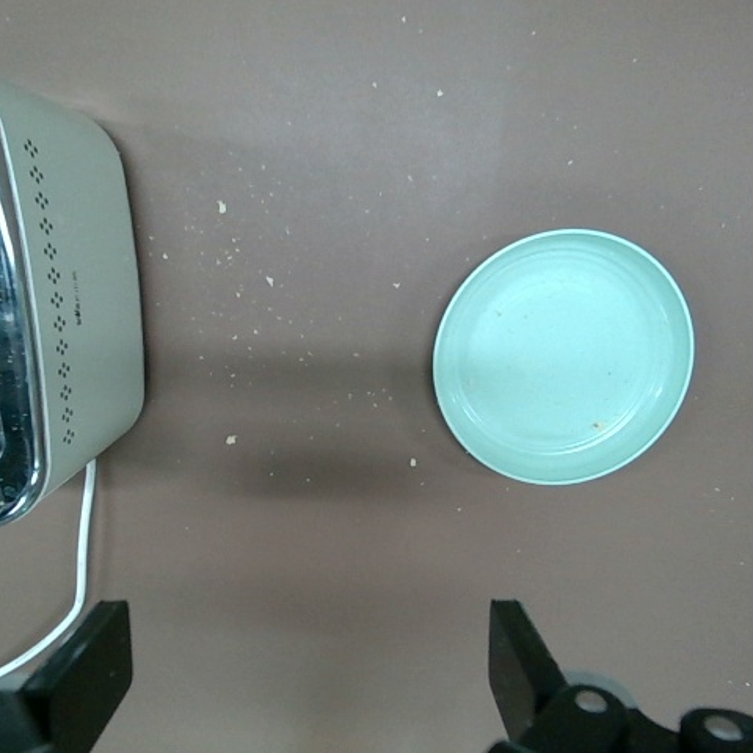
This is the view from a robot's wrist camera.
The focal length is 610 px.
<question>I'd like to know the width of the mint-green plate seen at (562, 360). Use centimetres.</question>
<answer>20.0 cm</answer>
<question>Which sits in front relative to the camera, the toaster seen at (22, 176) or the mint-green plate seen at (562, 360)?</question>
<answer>the toaster</answer>
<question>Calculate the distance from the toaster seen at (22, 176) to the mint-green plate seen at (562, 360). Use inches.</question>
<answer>15.2 in</answer>
